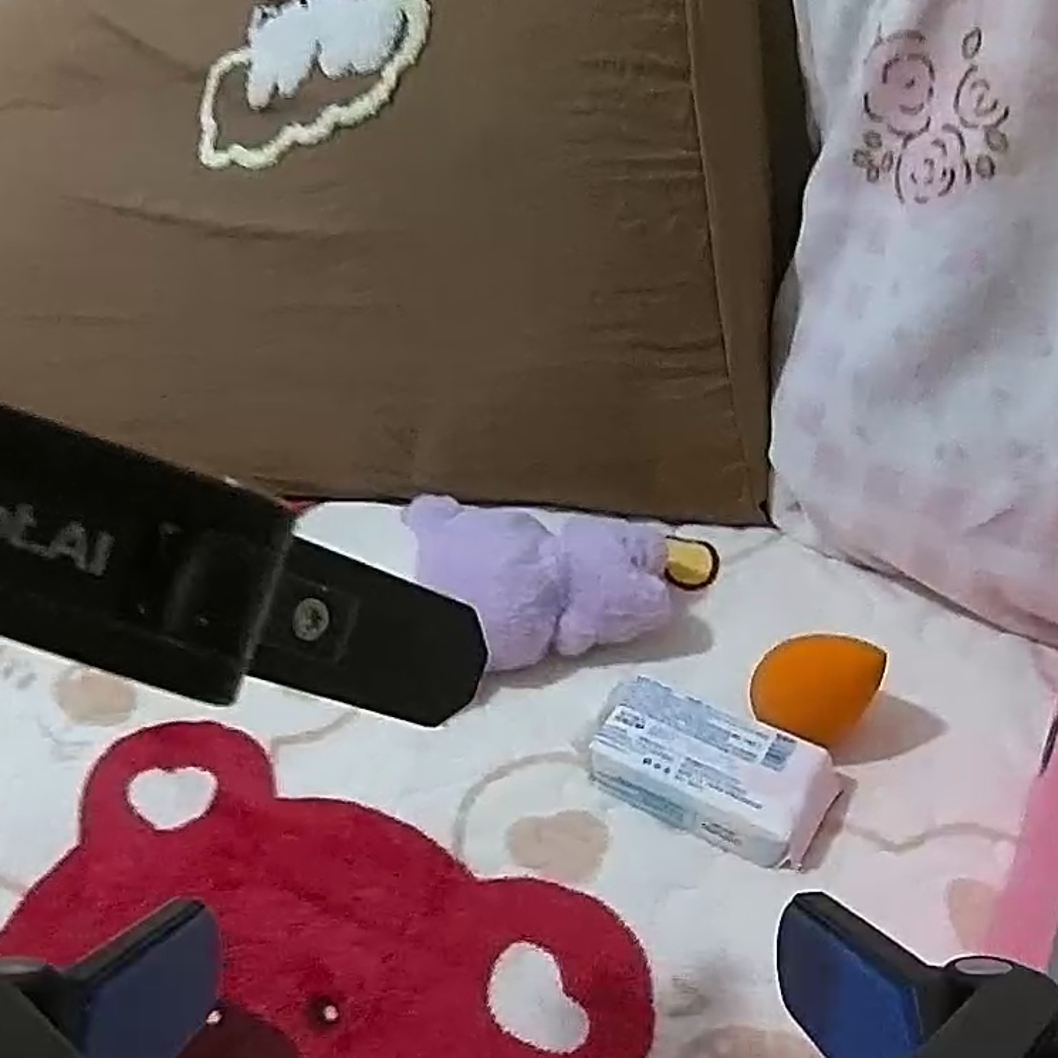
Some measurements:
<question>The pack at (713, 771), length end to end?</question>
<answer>8.4 centimeters</answer>
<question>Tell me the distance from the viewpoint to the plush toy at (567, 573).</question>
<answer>40.5 centimeters</answer>
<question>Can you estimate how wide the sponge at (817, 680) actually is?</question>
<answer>4.2 centimeters</answer>
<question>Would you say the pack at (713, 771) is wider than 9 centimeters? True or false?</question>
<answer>false</answer>
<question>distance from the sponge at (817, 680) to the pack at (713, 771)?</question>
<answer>4.8 centimeters</answer>
